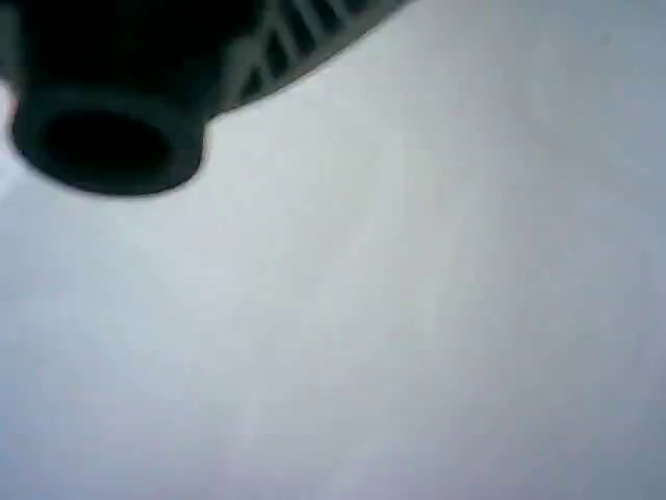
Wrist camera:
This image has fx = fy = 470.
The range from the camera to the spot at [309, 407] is 25.7 centimeters.
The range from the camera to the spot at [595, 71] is 20.1 centimeters.
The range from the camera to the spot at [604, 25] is 19.4 centimeters.
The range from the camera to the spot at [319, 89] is 20.4 centimeters.
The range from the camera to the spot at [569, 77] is 20.1 centimeters.
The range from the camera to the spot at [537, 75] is 20.1 centimeters.
